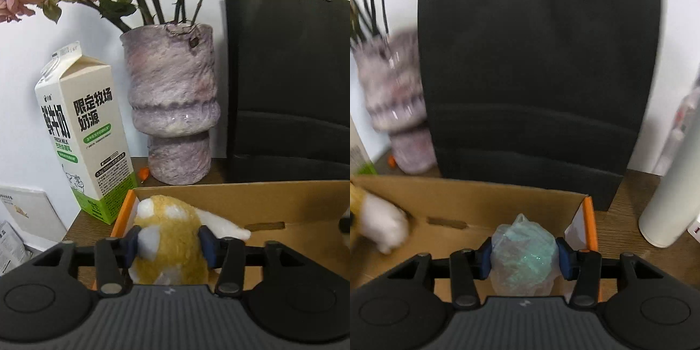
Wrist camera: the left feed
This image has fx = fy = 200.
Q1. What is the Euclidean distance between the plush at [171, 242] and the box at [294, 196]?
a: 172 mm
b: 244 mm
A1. a: 172 mm

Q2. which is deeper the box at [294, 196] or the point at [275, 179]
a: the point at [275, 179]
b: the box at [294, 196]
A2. a: the point at [275, 179]

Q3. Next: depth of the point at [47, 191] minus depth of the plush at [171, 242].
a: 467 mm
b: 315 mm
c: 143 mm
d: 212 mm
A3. a: 467 mm

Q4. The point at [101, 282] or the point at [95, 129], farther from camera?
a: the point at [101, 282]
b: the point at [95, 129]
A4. b: the point at [95, 129]

